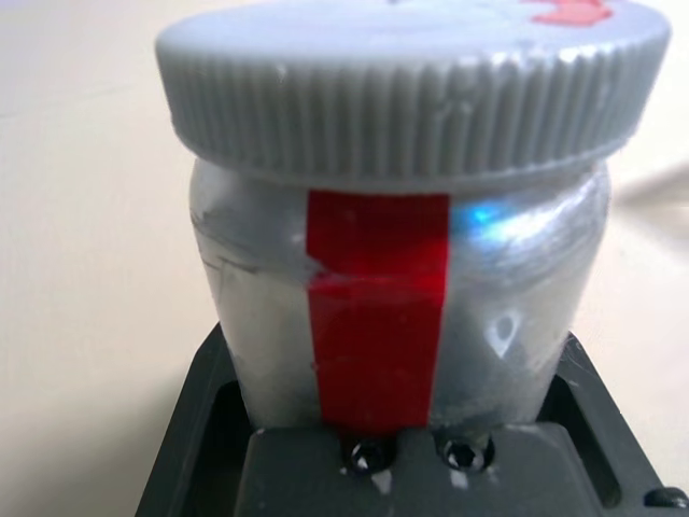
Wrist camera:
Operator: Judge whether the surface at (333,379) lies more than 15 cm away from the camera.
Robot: nope
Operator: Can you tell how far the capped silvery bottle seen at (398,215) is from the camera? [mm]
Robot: about 51 mm
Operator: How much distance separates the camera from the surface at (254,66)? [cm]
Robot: about 4.4 cm
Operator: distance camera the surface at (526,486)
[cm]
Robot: about 5.5 cm
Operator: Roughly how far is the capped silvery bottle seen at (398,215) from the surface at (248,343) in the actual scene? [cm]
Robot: about 3.1 cm
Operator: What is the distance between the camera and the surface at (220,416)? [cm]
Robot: about 8.0 cm
